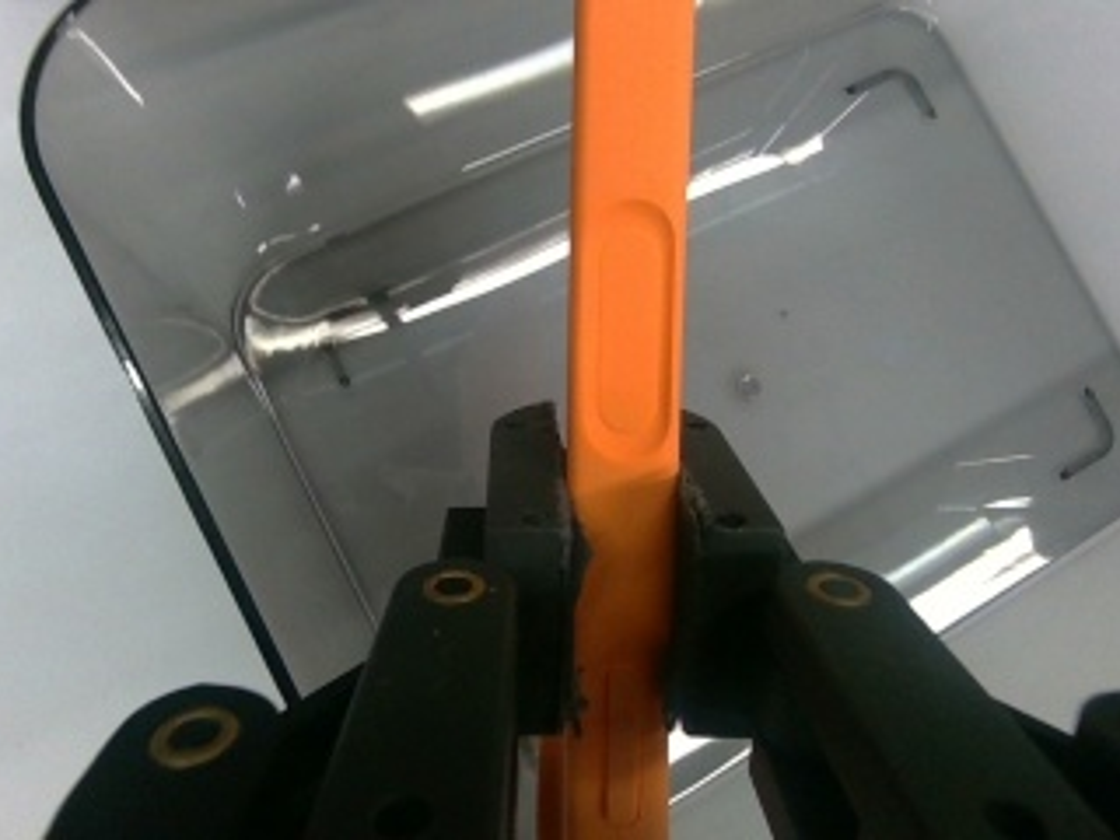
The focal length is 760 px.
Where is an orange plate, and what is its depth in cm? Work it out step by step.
Pixel: (631, 264)
Edge pixels: (567, 417), (679, 422)
Size in pixels = √((679 − 567)² + (422 − 417)²) = 112 px
Physical size ≈ 1.2 cm
Distance from the camera = focal length × physical size ÷ size in pixels = 760 × 1.2 ÷ 112 = 8.1 cm
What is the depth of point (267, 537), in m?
0.182
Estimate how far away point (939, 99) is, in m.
0.225
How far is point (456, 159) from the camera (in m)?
0.201
